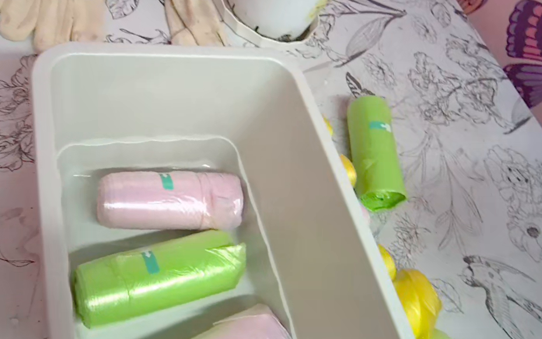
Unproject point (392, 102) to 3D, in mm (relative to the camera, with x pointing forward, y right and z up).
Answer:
(628, 164, 89)

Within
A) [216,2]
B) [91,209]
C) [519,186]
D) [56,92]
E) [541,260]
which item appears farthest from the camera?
[519,186]

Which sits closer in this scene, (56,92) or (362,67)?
(56,92)

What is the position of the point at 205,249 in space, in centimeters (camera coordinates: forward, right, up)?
(33.7, -6.0, -6.5)

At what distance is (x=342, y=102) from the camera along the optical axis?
57.6cm

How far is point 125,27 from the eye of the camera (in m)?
0.452

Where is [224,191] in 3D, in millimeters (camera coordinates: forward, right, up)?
(367, -46, -19)

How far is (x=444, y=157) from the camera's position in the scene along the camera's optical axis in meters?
0.624

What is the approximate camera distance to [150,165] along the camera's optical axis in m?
0.373

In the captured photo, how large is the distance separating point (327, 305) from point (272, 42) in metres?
0.340

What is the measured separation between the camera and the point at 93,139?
32.4 cm

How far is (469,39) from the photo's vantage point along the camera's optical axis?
808mm

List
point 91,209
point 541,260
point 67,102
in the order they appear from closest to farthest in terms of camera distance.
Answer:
point 67,102 → point 91,209 → point 541,260

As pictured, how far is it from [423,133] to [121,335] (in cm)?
49.3

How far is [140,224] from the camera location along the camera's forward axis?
332 mm

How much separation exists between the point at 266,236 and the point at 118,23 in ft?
0.981

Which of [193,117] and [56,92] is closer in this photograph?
[56,92]

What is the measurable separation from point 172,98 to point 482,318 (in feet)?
1.418

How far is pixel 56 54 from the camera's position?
235 mm

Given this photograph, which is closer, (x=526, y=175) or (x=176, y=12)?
(x=176, y=12)

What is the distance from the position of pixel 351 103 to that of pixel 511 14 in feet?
1.477

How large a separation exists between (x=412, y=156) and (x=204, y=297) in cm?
37.1

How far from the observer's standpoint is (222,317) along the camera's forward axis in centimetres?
35.3
